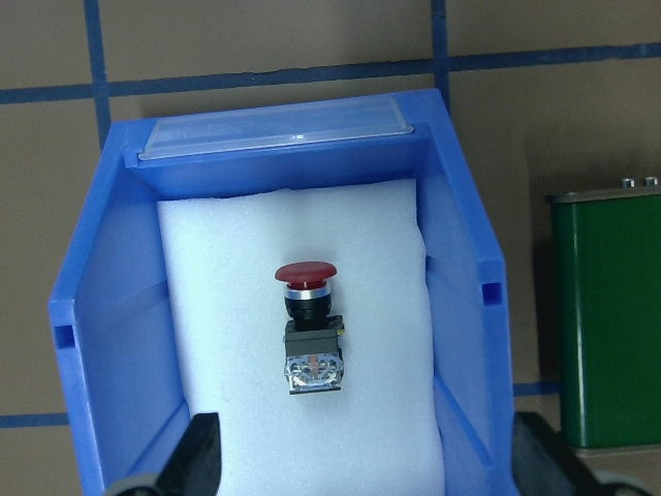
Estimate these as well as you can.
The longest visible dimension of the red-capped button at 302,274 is 3.7 centimetres.
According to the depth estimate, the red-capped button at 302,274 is 30.0 centimetres from the camera.
